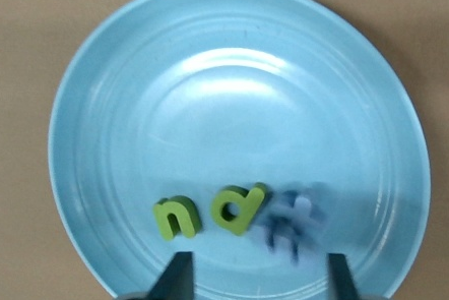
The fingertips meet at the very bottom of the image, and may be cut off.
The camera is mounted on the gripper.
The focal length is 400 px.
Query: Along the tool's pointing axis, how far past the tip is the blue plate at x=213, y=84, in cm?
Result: Roughly 5.3 cm.
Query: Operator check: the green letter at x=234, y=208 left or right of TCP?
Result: Left.
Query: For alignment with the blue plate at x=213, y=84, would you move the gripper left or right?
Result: Left.
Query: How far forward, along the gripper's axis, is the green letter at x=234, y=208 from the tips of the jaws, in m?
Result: Roughly 0.059 m.
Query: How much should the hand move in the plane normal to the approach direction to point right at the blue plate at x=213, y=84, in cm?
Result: Left: 2.7 cm, up: 8.6 cm.
